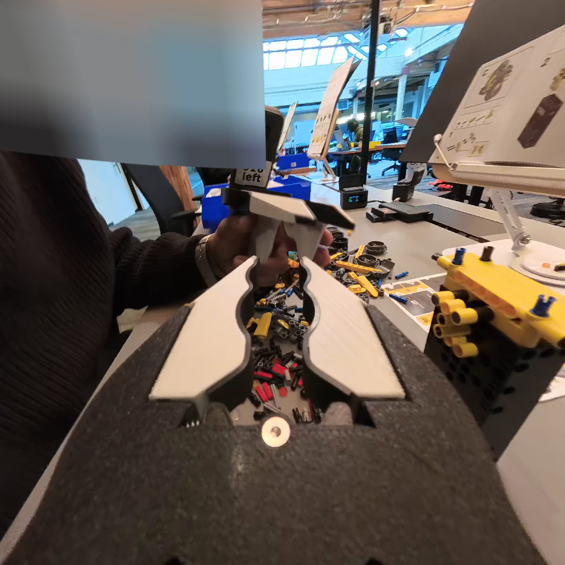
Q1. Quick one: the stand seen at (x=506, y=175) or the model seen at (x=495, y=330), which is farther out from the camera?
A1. stand

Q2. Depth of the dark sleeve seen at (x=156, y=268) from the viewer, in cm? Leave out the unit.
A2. 33.4

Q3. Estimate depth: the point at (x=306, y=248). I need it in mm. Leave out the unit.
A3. 224

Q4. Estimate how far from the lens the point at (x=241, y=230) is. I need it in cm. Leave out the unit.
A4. 23.8

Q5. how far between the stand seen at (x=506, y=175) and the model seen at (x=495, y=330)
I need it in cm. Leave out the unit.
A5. 25.1

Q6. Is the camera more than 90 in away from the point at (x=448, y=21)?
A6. yes

